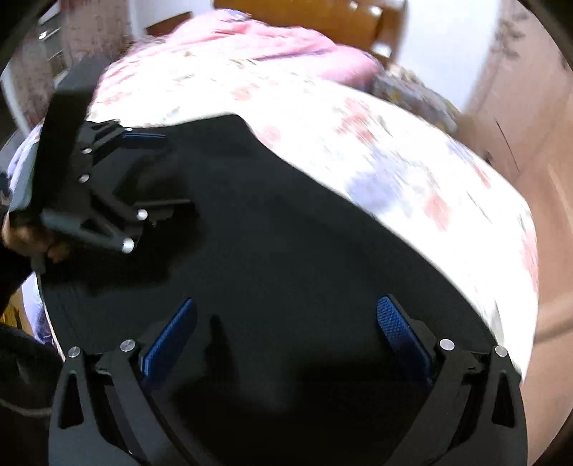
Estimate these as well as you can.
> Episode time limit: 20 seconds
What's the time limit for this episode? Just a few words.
20 seconds
> Who's farther from the camera here, the point at x=287, y=233 or the surface at x=227, y=340?
the point at x=287, y=233
> If you stretched a string from the point at x=287, y=233 straight to the surface at x=433, y=80, how long would it be? Round it.
~175 cm
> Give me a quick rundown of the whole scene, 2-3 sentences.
A large piece of black fabric is spread over a bed with light floral bedding, with pink fabric near the far end. Two gripper fingers come in from the bottom edge, and another black gripper-like device is at the left with a hand by it.
> Estimate the depth separation of the surface at x=433, y=80 relative to the surface at x=228, y=328. Round it.
~89 cm
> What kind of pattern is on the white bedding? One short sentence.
It has a soft, blurry floral pattern in pink and bluish tones.
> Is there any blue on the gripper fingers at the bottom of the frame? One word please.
Yes
